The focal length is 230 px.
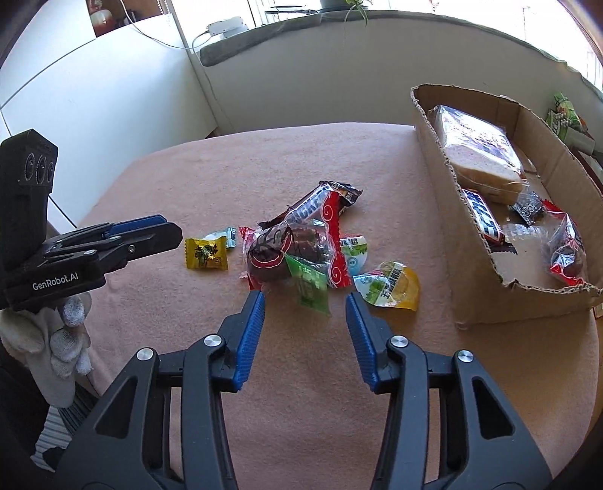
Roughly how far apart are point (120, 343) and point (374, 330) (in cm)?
21.9

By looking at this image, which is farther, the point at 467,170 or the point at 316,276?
the point at 467,170

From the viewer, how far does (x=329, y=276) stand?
12.4cm

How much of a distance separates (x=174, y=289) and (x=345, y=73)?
2.132ft

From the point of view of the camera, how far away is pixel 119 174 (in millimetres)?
449

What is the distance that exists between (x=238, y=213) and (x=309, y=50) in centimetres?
56.5

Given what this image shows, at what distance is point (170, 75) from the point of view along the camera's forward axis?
1.686ft

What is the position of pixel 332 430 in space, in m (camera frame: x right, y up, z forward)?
(0.016, -0.104, 0.093)

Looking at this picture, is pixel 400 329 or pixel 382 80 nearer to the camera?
pixel 400 329

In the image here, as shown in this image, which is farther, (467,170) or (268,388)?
(467,170)

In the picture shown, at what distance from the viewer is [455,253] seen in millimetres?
116

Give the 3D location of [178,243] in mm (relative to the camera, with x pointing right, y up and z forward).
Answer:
(-87, -4, 147)

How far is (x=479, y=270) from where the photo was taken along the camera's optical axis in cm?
8.1

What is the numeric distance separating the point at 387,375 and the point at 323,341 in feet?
0.228

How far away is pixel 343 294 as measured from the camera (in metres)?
0.146

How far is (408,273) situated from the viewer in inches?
5.37

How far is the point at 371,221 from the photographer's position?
179 mm

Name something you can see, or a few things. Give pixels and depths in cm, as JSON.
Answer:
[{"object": "dark cake", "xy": [279, 253], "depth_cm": 12.6}]
